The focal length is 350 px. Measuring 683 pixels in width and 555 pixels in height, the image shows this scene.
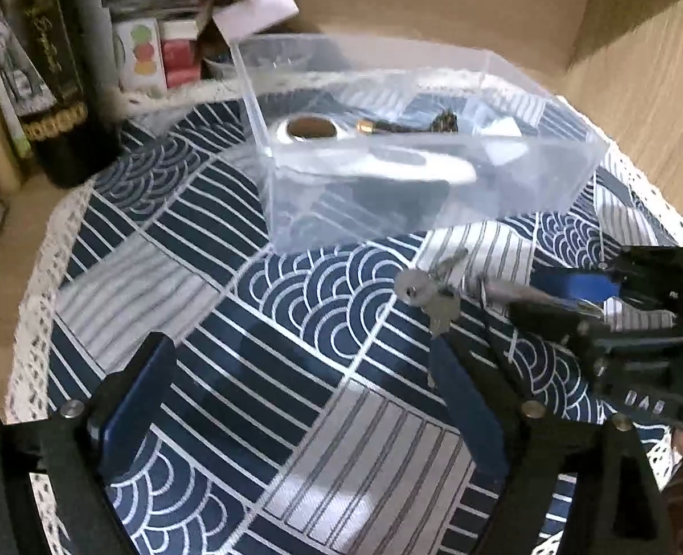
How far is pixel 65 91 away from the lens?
5.79 inches

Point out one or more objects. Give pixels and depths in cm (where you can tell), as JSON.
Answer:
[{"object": "wooden desk", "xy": [644, 61]}, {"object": "keys", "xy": [433, 296], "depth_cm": 18.9}, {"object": "dark bottle", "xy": [36, 44], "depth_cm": 10.8}]

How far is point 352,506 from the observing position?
121mm

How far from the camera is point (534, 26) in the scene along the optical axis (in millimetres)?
334

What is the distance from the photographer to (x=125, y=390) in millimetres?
75

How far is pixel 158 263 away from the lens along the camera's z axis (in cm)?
17.1

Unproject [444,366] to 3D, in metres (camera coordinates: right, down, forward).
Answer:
(0.033, 0.028, 0.104)

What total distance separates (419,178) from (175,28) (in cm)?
21.7

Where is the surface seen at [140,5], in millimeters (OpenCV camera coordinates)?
(-140, -194, 162)

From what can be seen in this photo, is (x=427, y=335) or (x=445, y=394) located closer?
(x=445, y=394)

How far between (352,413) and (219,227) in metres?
0.123

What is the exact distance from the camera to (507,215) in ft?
0.762

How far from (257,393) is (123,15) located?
10.52 inches

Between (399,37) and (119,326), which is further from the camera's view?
(399,37)

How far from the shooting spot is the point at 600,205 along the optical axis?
0.910 ft

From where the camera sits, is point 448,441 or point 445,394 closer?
point 445,394

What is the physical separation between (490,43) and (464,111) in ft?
0.491

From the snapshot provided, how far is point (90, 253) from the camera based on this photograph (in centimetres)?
16.5
